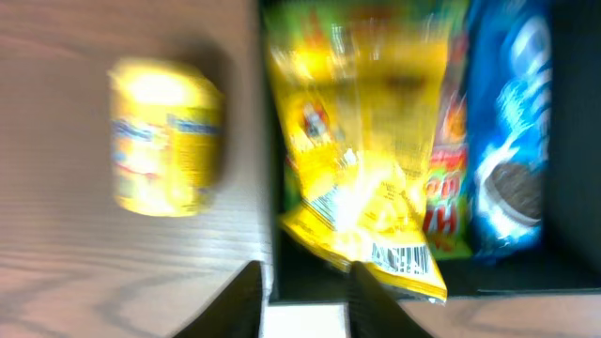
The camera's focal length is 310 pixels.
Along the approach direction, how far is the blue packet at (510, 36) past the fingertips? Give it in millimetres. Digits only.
137
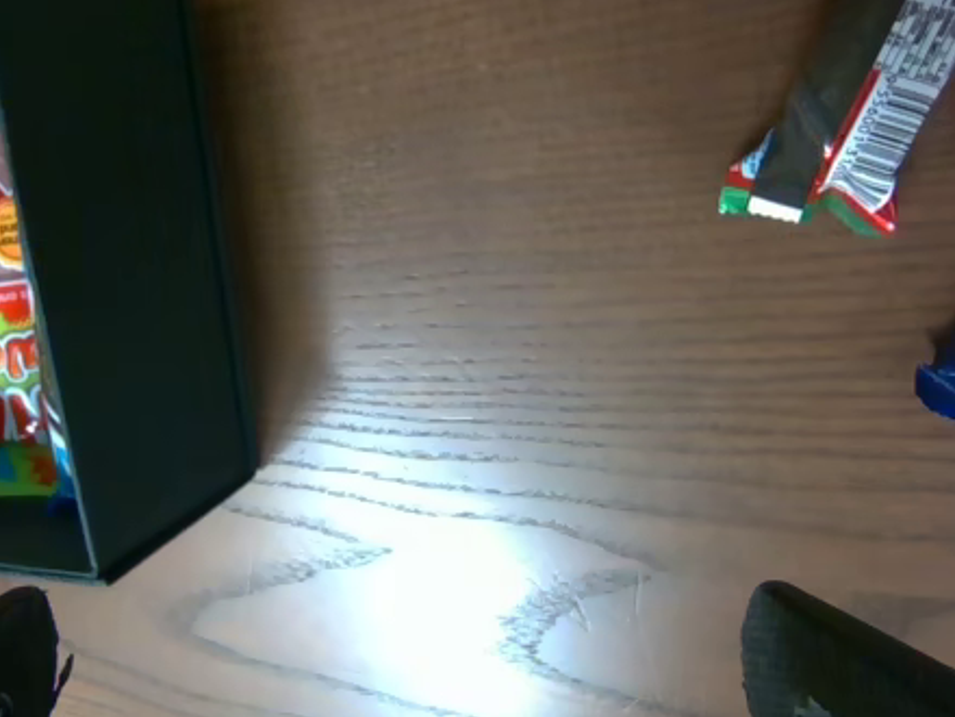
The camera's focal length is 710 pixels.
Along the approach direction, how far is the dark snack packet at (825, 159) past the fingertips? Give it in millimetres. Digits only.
90
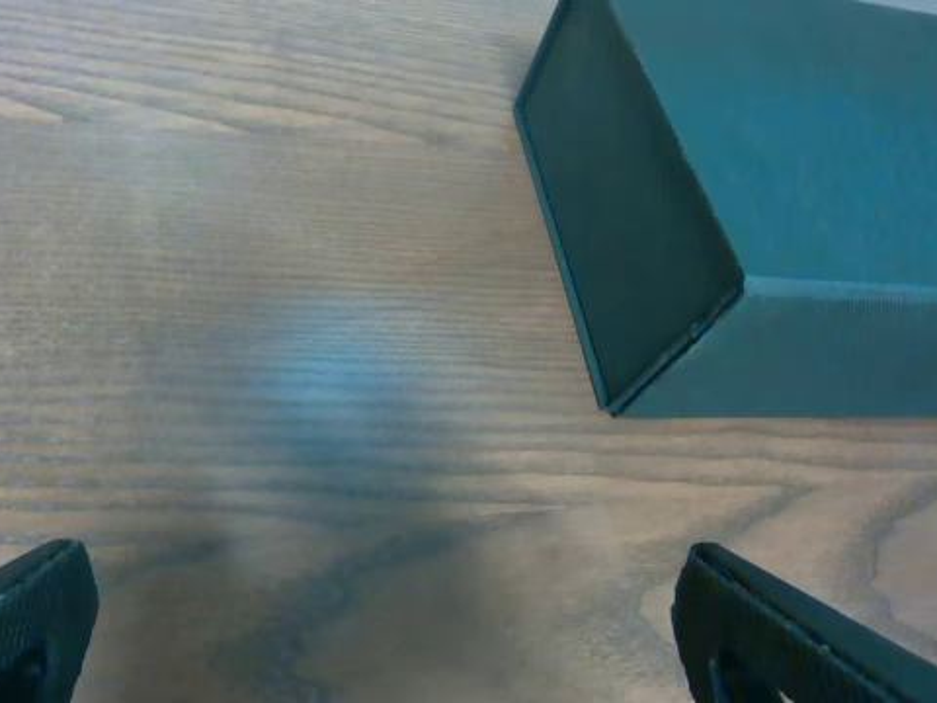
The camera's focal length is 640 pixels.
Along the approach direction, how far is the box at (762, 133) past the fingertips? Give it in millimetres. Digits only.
153
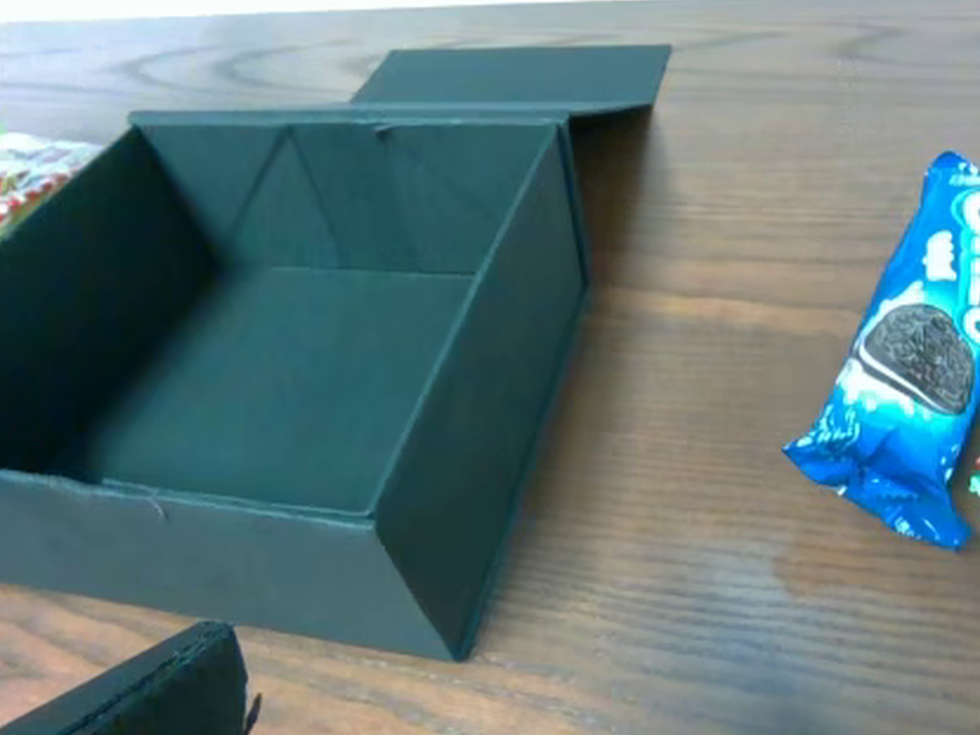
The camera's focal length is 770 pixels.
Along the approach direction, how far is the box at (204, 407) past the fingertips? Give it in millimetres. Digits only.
215
